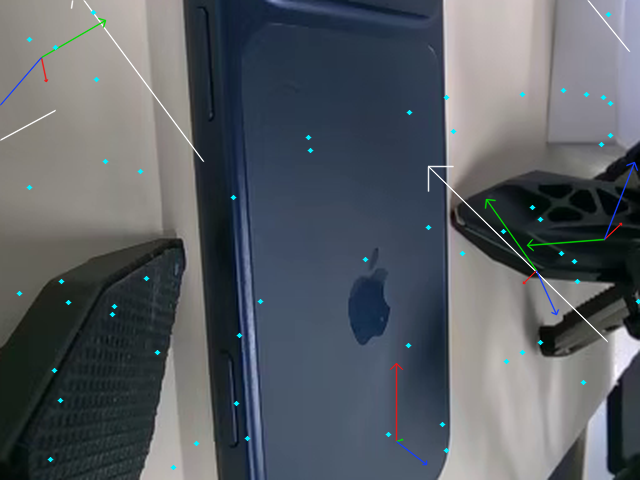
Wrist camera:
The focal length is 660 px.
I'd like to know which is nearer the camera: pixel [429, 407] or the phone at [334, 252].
The phone at [334, 252].
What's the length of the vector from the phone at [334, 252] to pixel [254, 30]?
1.6 inches.
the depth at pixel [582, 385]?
12.0 inches.
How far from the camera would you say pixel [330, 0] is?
4.4 inches.
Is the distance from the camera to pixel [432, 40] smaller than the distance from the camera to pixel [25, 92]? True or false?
False.
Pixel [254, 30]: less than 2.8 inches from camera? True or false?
False.
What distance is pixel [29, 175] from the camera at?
3.3 inches.
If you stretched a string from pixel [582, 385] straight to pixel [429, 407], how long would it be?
7.0 inches.
